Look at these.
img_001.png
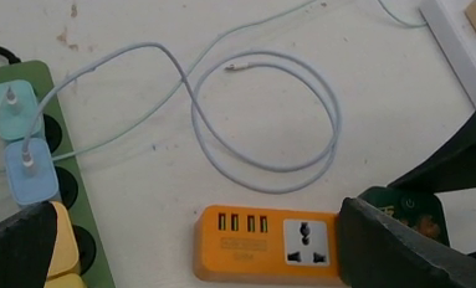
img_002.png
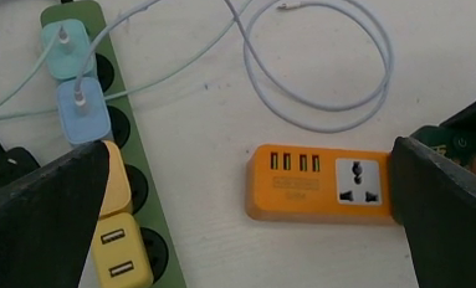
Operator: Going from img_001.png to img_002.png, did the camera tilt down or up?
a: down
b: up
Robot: a
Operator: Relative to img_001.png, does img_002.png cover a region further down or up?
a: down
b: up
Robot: a
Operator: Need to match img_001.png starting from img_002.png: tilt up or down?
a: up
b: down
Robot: a
